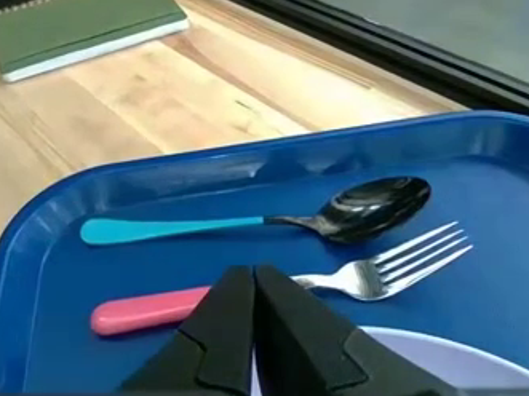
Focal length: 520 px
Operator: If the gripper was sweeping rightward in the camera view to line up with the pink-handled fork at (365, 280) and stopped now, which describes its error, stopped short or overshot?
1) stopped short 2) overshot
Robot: 1
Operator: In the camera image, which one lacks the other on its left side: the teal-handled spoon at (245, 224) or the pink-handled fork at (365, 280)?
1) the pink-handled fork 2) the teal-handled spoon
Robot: 2
